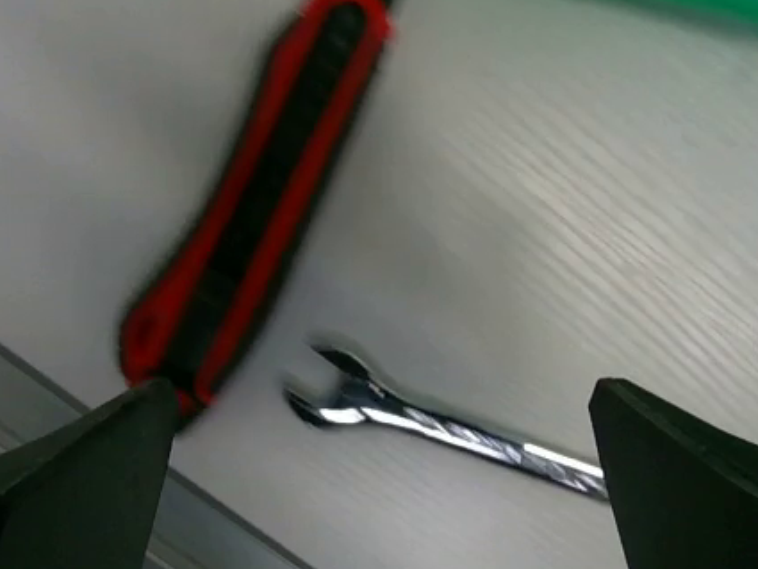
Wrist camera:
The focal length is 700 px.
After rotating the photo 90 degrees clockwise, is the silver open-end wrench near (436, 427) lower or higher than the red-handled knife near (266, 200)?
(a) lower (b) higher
a
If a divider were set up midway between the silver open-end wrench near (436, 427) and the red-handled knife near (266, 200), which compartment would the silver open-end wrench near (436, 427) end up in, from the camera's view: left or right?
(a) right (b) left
a
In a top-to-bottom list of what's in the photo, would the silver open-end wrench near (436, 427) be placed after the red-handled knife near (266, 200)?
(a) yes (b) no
a
